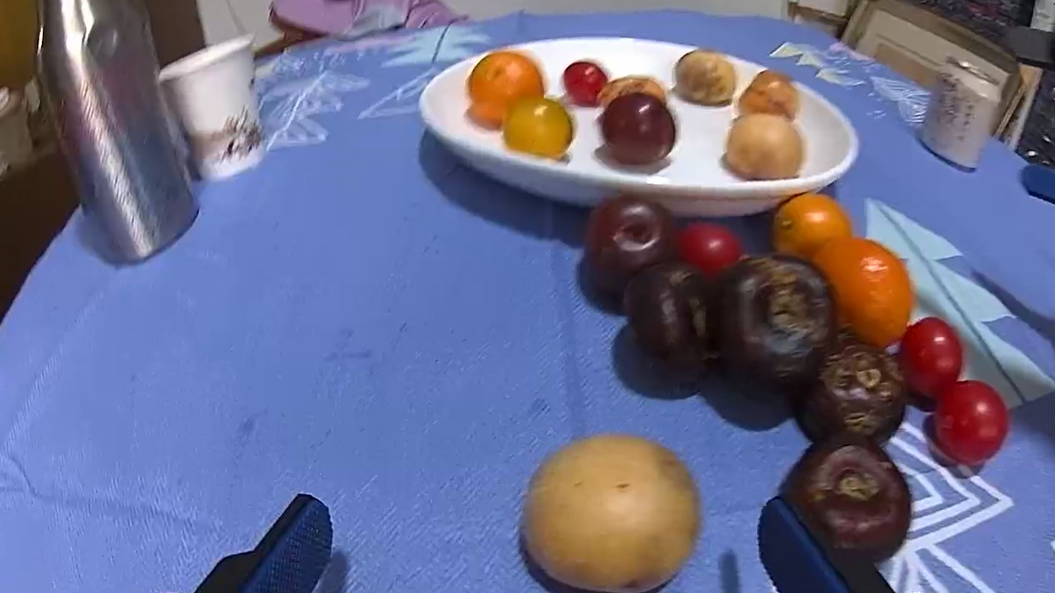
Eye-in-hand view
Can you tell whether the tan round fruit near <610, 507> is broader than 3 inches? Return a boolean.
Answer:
False
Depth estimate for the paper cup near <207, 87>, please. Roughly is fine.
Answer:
Looks like 9 inches.
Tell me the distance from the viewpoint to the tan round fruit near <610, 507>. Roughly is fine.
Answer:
Roughly 4 inches from the viewpoint.
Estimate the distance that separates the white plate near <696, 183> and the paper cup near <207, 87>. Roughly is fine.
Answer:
approx 11 inches
